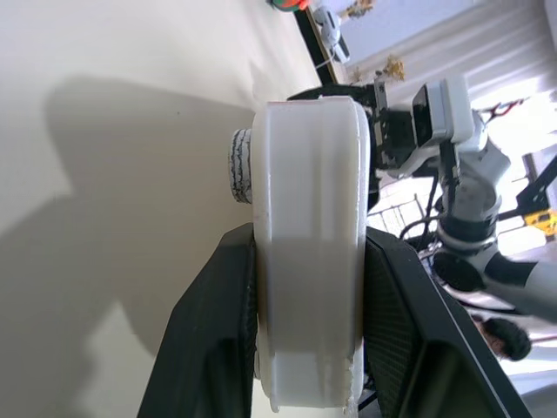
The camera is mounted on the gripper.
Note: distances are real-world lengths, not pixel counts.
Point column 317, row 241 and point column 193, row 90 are 14.4 cm apart.
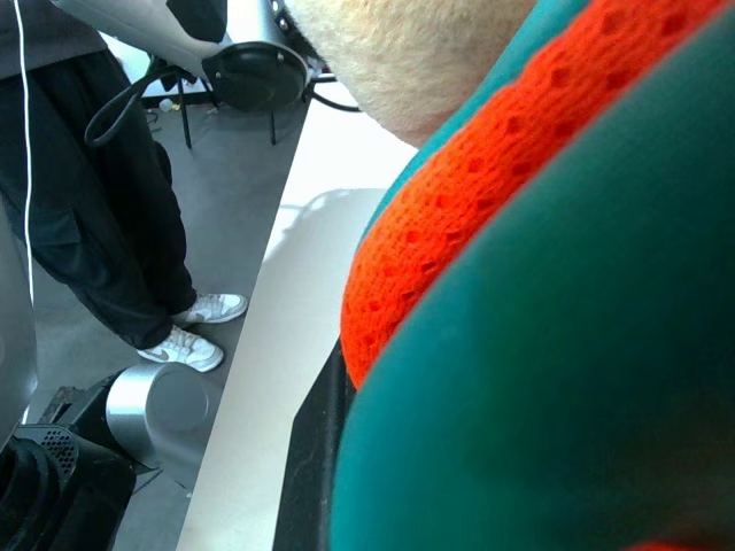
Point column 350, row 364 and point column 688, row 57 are 5.1 cm apart.
